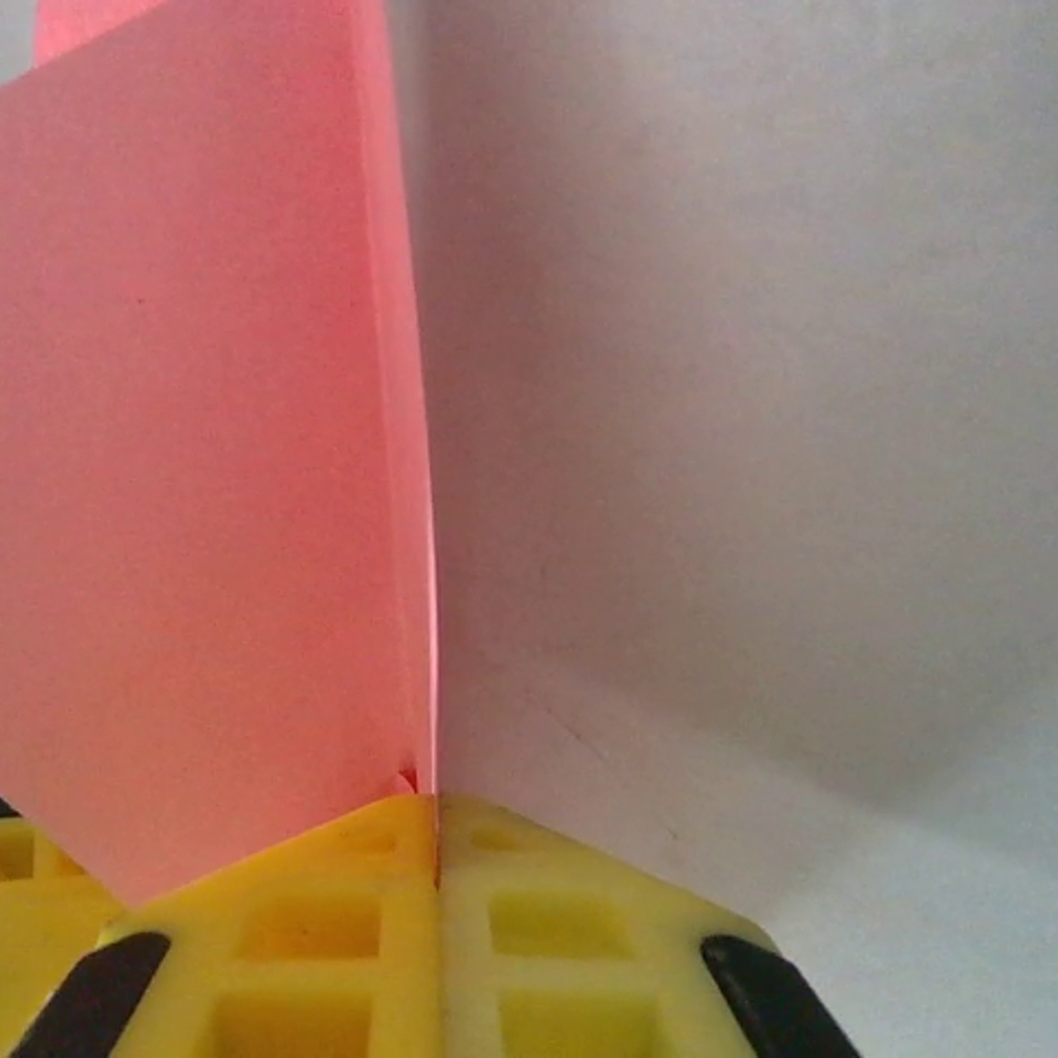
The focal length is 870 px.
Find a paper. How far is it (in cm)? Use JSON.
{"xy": [78, 446], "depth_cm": 10.1}
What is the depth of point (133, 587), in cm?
10.6
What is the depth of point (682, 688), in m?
0.100
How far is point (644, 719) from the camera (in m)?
0.105
